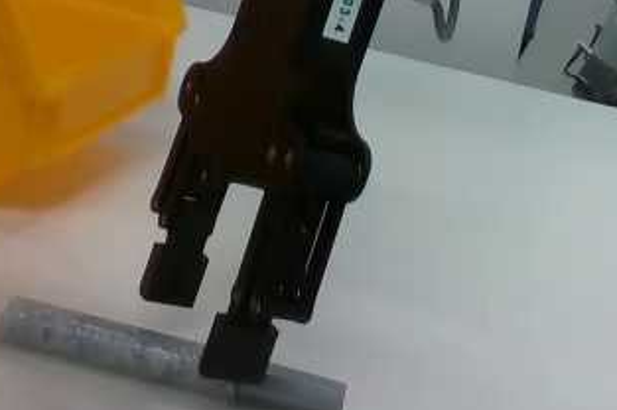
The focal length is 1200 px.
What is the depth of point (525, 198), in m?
0.599
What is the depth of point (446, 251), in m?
0.518
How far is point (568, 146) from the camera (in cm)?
69.0
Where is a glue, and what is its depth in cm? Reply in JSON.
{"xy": [85, 341], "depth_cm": 37.8}
